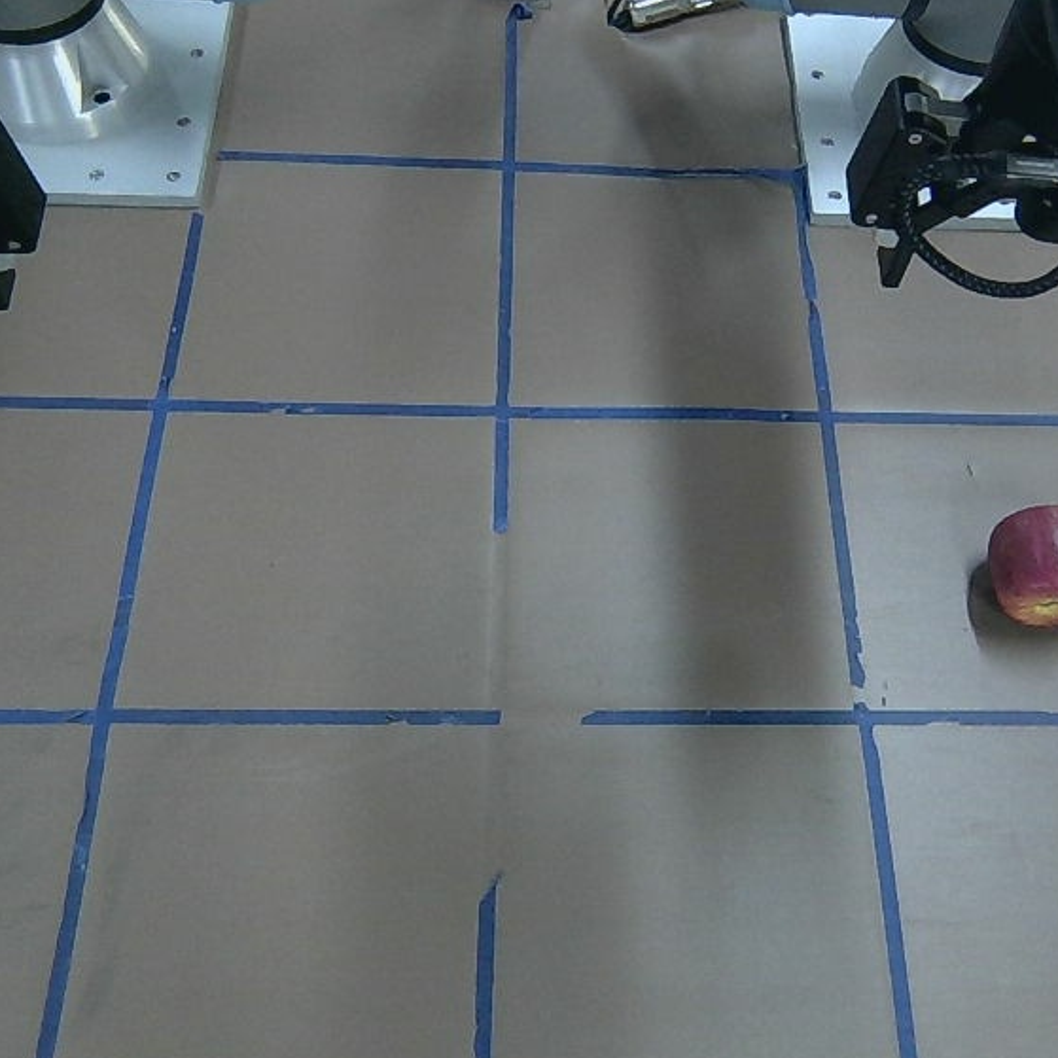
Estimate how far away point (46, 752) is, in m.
0.829
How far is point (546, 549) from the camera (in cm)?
91.5
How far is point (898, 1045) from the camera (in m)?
0.765
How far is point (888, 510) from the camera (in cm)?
94.6
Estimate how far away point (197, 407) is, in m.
0.961
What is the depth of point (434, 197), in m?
1.074
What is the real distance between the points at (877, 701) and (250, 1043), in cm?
43.7
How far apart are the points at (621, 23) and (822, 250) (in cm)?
29.5
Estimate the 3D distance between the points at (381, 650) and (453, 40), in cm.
58.4
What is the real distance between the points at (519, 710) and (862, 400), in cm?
35.5
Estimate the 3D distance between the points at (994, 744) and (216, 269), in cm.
67.5
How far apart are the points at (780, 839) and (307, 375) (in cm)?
47.9
